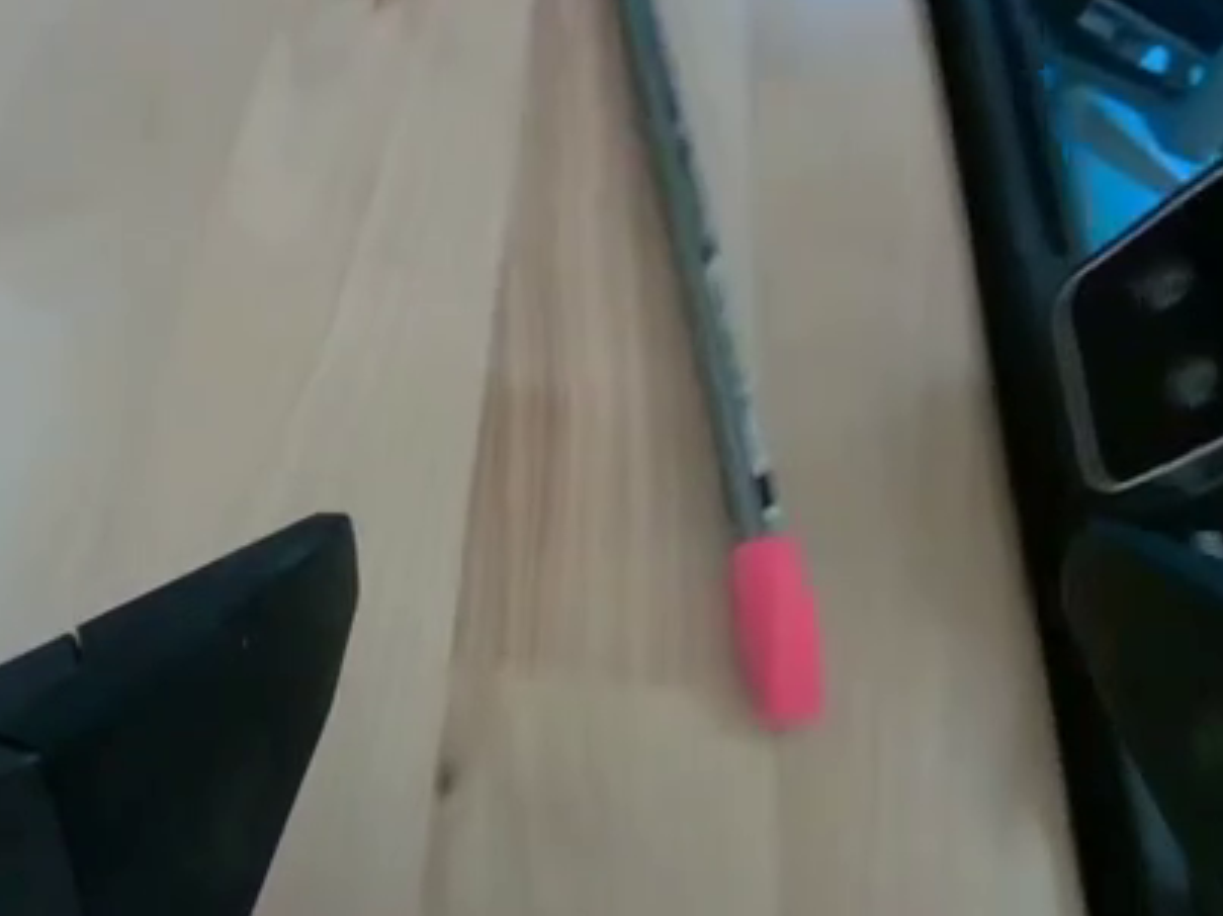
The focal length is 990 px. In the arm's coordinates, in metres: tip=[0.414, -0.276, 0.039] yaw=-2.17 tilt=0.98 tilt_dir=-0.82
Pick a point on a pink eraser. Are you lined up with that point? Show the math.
Pink eraser: pixel (778, 635)
Where the gripper would land if lowered straight down: (607, 681)
Offset right in the image: about 0.023 m
Offset up in the image: about 0.006 m
Image right, in the arm's axes = (cos(yaw), sin(yaw)) = (cos(-2.17), sin(-2.17)) = (-0.564, -0.826)
Image up, in the arm's axes = (-sin(yaw), cos(yaw)) = (0.826, -0.564)
Move = offset right * image right + offset up * image up = 0.023 * (-0.564, -0.826) + 0.006 * (0.826, -0.564) = (-0.008, -0.022) m
Goal = tip + move = (0.414, -0.276) + (-0.008, -0.022) = (0.406, -0.298) m
Distance to move = sqrt((-0.008)^2 + (-0.022)^2) = 0.023 m
Lined up (within 0.02 m)? 0.023 >= 0.02, so no
